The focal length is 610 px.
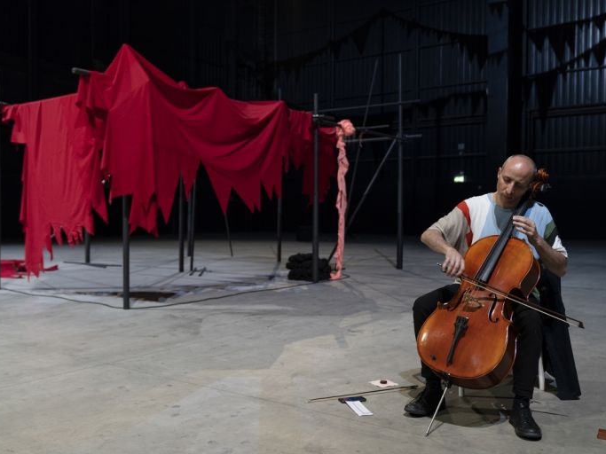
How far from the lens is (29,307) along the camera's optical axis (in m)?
5.67

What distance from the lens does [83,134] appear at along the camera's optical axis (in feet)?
19.2

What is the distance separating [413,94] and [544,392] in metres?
16.3

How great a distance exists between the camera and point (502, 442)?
2.42 metres

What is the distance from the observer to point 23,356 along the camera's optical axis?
3844 millimetres

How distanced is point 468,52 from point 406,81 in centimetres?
203

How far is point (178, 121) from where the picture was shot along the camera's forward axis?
550 cm

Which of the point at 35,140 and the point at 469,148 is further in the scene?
the point at 469,148

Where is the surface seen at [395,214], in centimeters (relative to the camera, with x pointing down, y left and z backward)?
(-41, -290, -1916)

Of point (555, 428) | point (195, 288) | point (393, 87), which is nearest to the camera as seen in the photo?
point (555, 428)

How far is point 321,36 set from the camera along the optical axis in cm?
2022

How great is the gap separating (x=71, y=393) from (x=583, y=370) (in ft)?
9.34

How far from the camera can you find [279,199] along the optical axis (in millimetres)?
8804

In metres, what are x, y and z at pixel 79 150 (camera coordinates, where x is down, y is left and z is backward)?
(-0.73, 2.14, -5.82)

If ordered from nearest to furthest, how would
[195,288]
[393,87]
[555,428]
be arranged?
[555,428] → [195,288] → [393,87]

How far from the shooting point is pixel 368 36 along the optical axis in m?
19.3

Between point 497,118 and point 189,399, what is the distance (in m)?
15.3

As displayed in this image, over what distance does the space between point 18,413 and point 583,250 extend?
40.4 ft

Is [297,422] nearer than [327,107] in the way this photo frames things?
Yes

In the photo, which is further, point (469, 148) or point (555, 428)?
point (469, 148)

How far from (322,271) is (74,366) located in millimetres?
4594

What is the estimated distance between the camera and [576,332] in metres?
4.67

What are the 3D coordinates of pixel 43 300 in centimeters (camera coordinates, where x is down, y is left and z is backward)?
(73, 261, -610)
